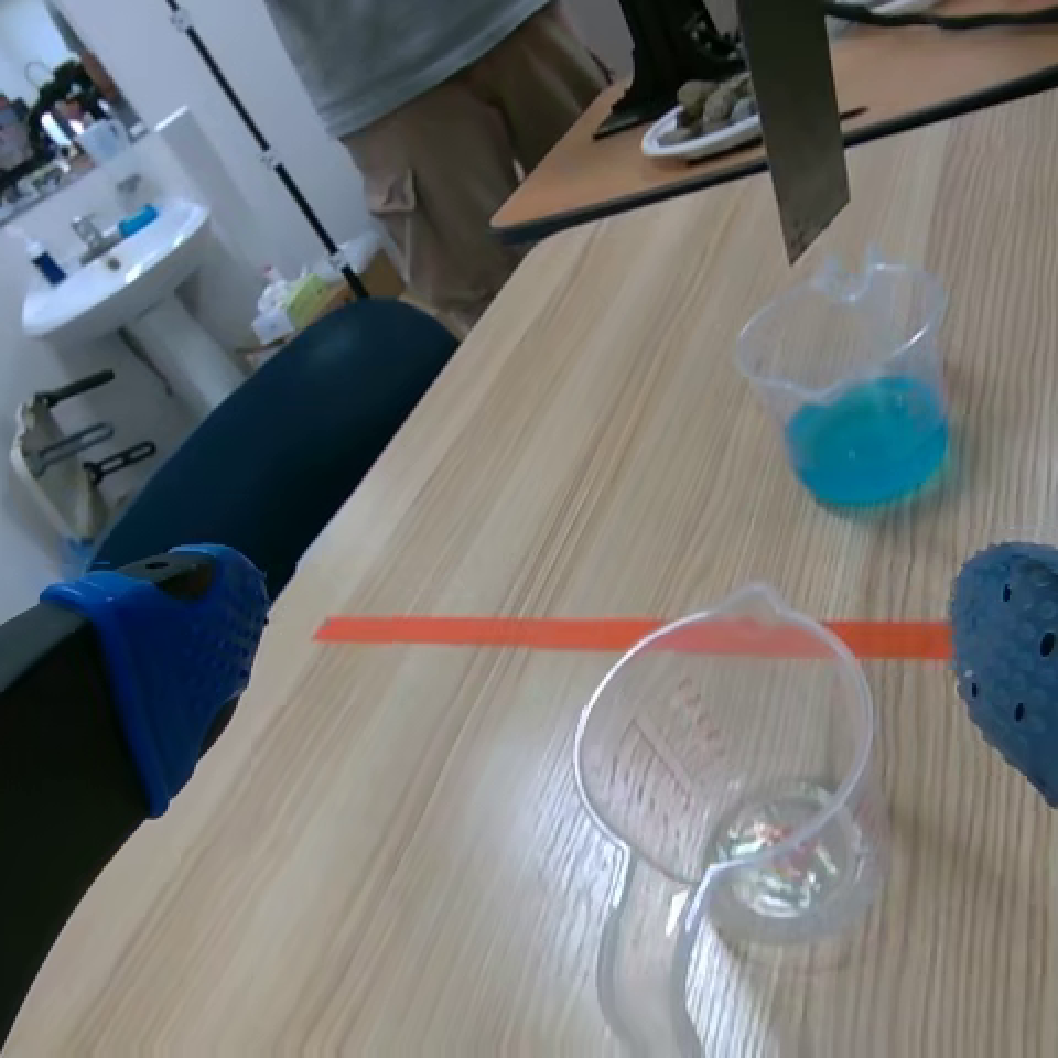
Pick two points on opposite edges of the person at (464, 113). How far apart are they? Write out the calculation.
True size ≈ 37.7 cm
Edges: (358, 169), (581, 53)
Size in the image = √((581 - 358)² + (169 - 53)²) = 251 px
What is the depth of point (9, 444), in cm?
226.2
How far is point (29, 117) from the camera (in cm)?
249.2
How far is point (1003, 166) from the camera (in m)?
0.60
